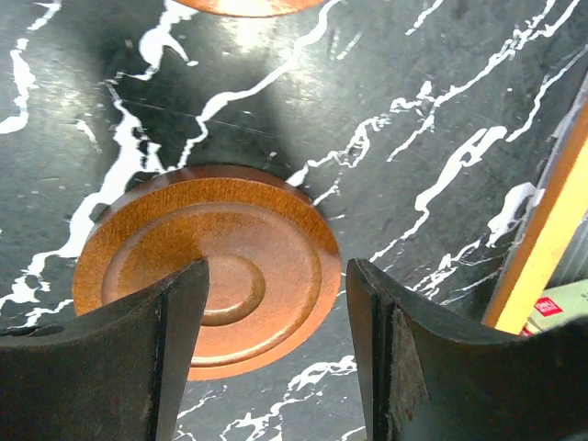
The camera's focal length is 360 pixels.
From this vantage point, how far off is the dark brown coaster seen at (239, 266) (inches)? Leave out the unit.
5.9
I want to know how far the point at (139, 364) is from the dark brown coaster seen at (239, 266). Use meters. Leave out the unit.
0.071
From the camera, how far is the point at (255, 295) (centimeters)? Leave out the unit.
15.9
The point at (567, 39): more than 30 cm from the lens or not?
No.
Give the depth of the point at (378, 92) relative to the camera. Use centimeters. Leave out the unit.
13.7
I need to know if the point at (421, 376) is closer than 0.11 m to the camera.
Yes.
